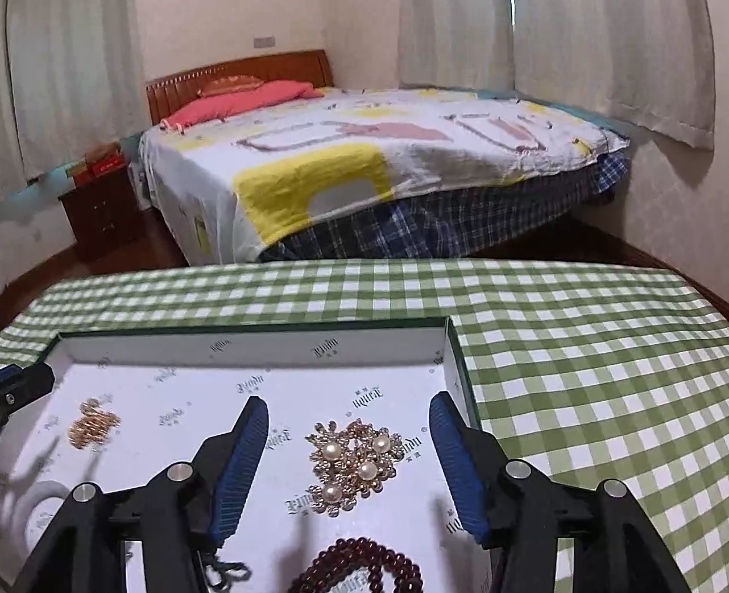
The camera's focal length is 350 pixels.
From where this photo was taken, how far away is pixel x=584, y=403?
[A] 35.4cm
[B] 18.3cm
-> B
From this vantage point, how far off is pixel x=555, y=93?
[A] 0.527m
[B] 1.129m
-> B
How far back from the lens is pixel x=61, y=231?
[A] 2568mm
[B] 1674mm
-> B
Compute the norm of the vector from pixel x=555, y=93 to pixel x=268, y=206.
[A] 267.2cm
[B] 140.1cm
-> B
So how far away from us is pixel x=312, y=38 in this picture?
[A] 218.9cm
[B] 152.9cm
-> A
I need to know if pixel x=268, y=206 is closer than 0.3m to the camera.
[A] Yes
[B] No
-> B
